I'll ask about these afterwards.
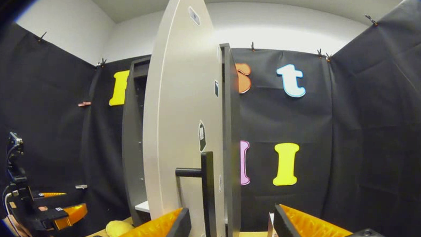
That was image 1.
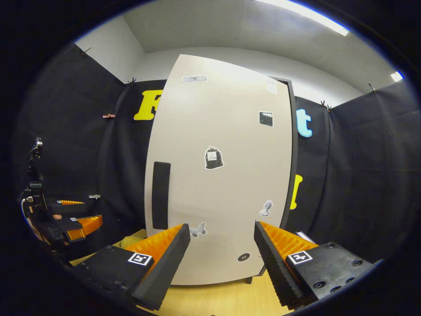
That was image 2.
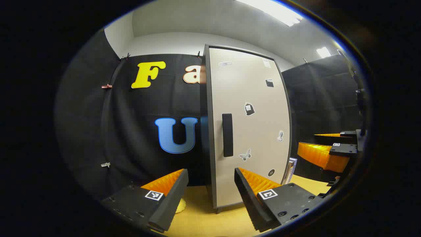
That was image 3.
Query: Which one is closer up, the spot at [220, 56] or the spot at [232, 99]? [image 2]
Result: The spot at [232, 99]
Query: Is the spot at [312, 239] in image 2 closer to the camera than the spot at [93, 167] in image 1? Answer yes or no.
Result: Yes
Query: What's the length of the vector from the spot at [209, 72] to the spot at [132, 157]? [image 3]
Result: Approx. 0.857m
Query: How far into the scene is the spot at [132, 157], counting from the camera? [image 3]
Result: Approx. 0.618m
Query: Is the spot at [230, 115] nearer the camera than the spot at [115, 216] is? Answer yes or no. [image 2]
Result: Yes
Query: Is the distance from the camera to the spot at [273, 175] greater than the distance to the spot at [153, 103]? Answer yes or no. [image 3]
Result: No
